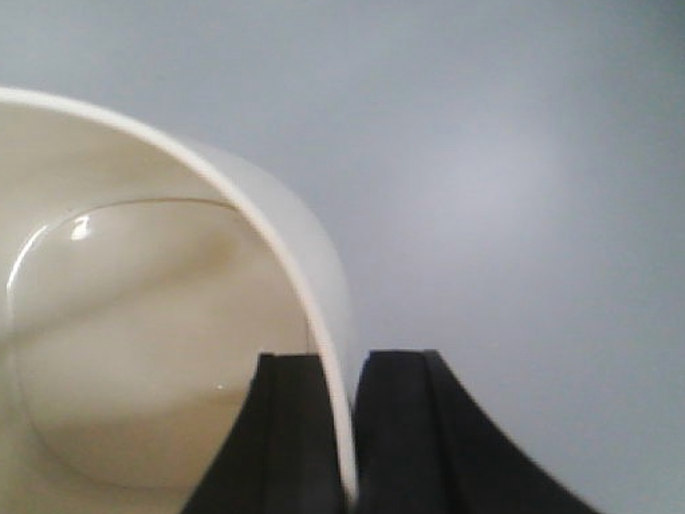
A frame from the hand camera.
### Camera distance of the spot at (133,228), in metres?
approx. 0.172 metres

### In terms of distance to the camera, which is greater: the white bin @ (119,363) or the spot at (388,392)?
the white bin @ (119,363)

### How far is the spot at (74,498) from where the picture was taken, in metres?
approx. 0.169 metres

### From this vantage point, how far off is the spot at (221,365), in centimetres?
approx. 17.6 centimetres

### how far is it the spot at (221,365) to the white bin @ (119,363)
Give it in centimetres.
approx. 2.6 centimetres

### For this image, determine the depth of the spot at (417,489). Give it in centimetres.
approx. 8.4 centimetres

